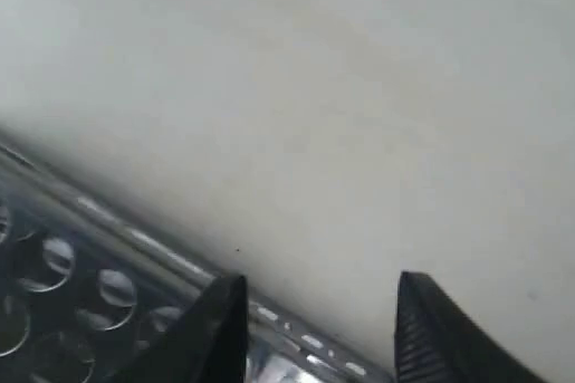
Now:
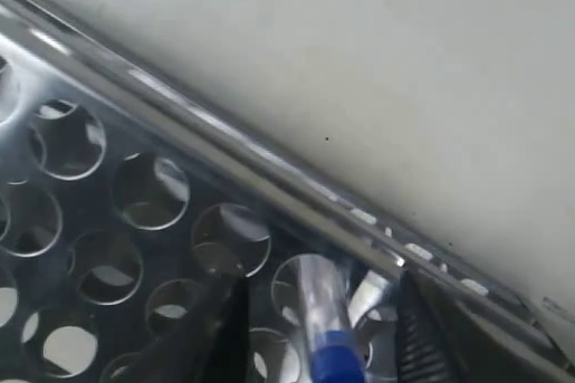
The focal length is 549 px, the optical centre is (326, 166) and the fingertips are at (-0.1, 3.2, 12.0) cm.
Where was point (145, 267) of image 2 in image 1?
[95, 363]
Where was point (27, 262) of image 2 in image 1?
out of view
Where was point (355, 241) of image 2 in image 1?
[262, 332]
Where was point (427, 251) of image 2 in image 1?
[317, 341]
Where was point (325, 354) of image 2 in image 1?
out of view
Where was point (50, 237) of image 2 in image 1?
[19, 338]
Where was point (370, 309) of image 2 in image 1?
out of view
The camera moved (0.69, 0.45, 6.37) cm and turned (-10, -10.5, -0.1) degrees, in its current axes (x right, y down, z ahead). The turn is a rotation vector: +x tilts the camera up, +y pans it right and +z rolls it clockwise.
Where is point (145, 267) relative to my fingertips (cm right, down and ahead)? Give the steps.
Match in image 1: (95, 363)
Lens distortion: small
Without the rotation = (95, 363) rotated by (10, 10.5, 0.1) degrees = (213, 252)
Disparity in x = 213 - 145 = 68 px
Pixels from centre = 213 - 326 = -113 px
Depth = (focal length * move right - pixels from centre * move ahead) / disparity = (549 * 0.69 - (-113) * 6.37) / 68 = (378.81 - (-719.81)) / 68 = 1098.62 / 68 = 16.2 cm
Right of the camera = (x - centre x) * depth / focal length = (145 - 326) * 16.2 / 549 = -5.3 cm
Down from the camera = (y - centre y) * depth / focal length = (267 - 166) * 16.2 / 549 = 3.0 cm
From the fingertips = (right, down, depth) - fingertips = (-5.3, 3.0, 16.2) - (-0.1, 3.2, 12.0) = (-5.2, -0.2, 4.2) cm
Between the fingers? no
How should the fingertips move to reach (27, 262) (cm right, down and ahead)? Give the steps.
Match in image 1: out of view, so can't triangulate
Estimated depth ~ 15.5 cm
Right of the camera = (x - centre x) * depth / focal length = (27 - 326) * 15.5 / 549 = -8.4 cm
Down from the camera = (y - centre y) * depth / focal length = (262 - 166) * 15.5 / 549 = 2.7 cm
From the fingertips = (right, down, depth) - fingertips = (-8.4, 2.7, 15.5) - (-0.1, 3.2, 12.0) = (-8.3, -0.5, 3.5) cm
Between the fingers? no
